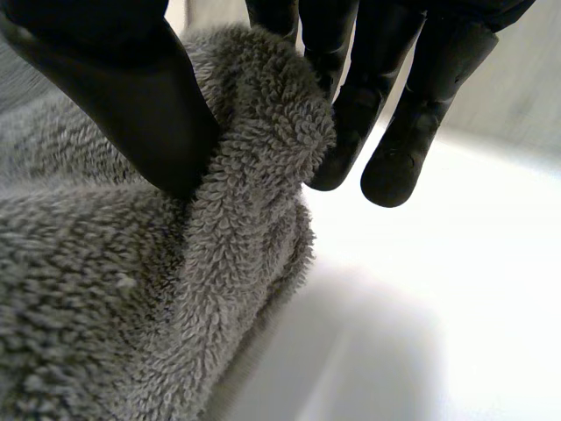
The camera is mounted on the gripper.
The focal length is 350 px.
Operator: Relative to the camera, is the surface at (542, 71) farther off than the surface at (339, 247)?
[1] No
[2] Yes
Robot: [2]
Operator: does the camera sit more than 100 cm from the surface at (538, 138)
[1] No
[2] Yes
Robot: [1]
Operator: How much distance lies between the surface at (475, 259) and the surface at (518, 255), point to point?
[1] 4.1 cm
[2] 6.1 cm
[3] 2.8 cm
Robot: [1]
Operator: Find the real distance, not the image one, between the surface at (405, 251) and the surface at (458, 260).
[1] 28.1 cm
[2] 4.6 cm
[3] 8.4 cm
[4] 15.3 cm
Robot: [2]
Operator: how far away is the surface at (475, 259) from the camera in this shot
[1] 30.2 cm
[2] 16.6 cm
[3] 55.1 cm
[4] 100.4 cm
Robot: [1]
